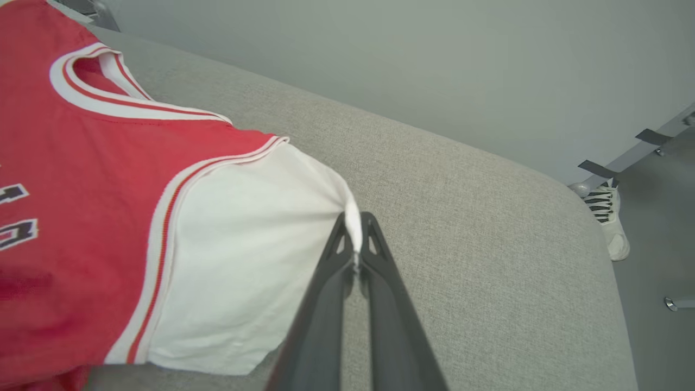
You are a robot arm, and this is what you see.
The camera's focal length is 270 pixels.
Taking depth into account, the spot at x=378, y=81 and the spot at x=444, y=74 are 12.0 cm apart.
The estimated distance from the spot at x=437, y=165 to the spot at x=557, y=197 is 16.3 cm.
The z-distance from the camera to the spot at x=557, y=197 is 32.9 cm.
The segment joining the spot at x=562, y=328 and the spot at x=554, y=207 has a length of 14.4 cm.
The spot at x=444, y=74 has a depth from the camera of 44.1 cm.
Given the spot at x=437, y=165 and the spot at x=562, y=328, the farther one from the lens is the spot at x=437, y=165.
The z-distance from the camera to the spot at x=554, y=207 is 31.4 cm.
